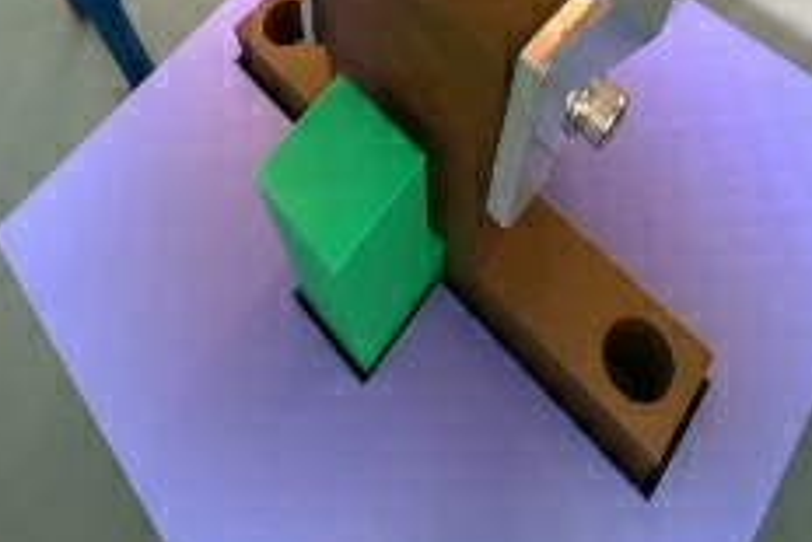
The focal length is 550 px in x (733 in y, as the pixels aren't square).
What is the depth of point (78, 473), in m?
0.22
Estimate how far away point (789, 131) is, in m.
0.19
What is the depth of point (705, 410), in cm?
15.5
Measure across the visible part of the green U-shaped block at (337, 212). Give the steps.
Real size ≈ 6.0 cm
Edges: (273, 151), (423, 293)
Apparent size = sqrt((423 - 273)^2 + (293 - 151)^2) = 207 px
